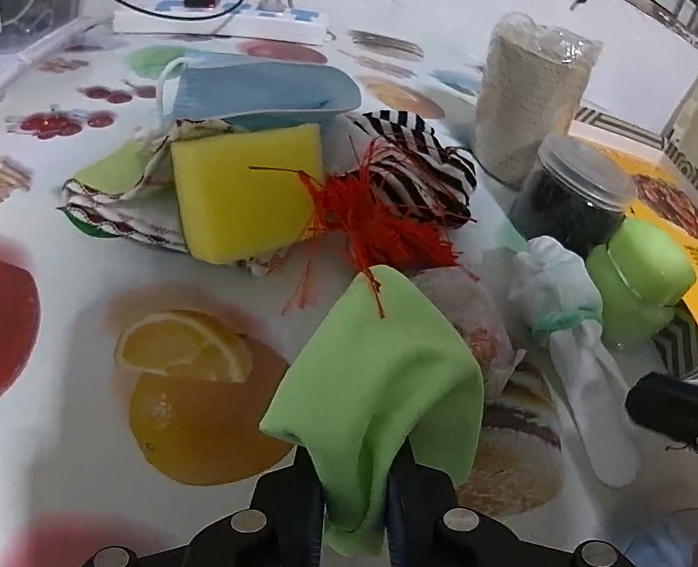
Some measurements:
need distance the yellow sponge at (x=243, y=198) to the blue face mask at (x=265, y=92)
roughly 2.7 in
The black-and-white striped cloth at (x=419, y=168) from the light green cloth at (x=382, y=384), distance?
roughly 6.0 in
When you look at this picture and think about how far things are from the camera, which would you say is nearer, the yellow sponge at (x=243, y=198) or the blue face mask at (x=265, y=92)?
the yellow sponge
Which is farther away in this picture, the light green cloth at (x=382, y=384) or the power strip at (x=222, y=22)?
the power strip
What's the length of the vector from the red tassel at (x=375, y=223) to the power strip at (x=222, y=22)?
roughly 15.6 in
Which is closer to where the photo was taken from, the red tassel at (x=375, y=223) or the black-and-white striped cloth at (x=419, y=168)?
the red tassel
